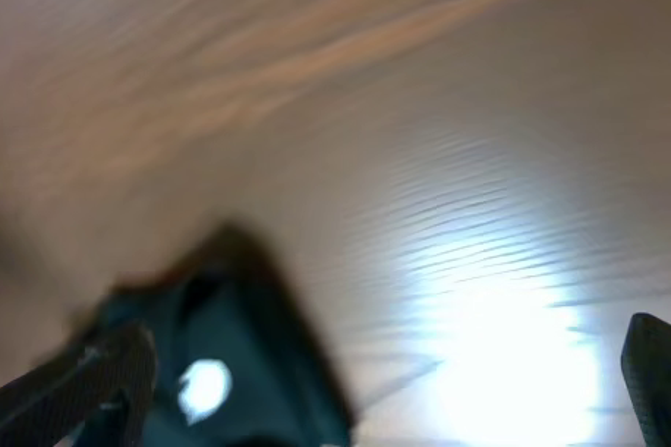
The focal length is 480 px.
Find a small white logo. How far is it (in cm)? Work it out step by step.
Location: (205, 380)
Opposite edges: (192, 364), (216, 411)
Span in pixels = √((216 − 192)² + (411 − 364)²) = 53 px
True span ≈ 3.8 cm
Depth = focal length × true span / span in pixels = 480 × 3.8 / 53 = 34.4 cm
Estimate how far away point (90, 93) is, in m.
0.332
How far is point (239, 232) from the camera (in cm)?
31.9
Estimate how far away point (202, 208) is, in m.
0.325
